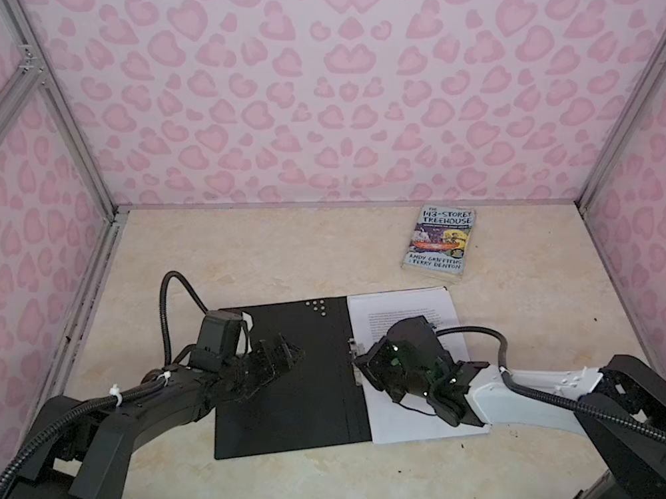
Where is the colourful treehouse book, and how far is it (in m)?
(439, 246), 1.121 m
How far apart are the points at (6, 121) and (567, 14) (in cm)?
100.5
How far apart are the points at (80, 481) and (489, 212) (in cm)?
104.1
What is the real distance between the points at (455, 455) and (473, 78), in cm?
72.7
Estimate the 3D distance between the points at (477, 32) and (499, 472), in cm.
79.4
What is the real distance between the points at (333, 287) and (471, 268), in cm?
31.2
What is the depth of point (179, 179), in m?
1.211
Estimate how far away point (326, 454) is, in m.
0.854
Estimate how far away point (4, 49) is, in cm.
89.2
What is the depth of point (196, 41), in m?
0.951
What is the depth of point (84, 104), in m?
1.051
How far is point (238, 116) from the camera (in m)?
1.078
